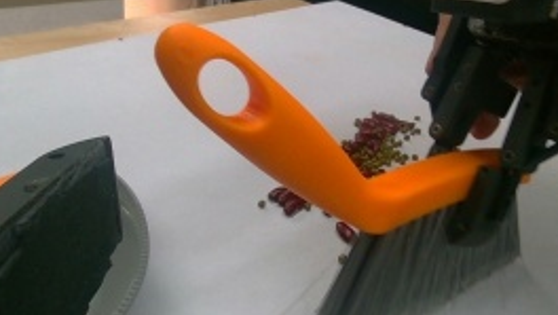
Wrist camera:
camera to the spot at pixel (159, 149) longer than camera to the spot at pixel (237, 7)? Answer yes or no.
no
Is the separation between the spot at pixel (189, 193) and the camera under 70cm? Answer yes or no.
yes
Find any scattered beans and give the pixel.
(375, 146)
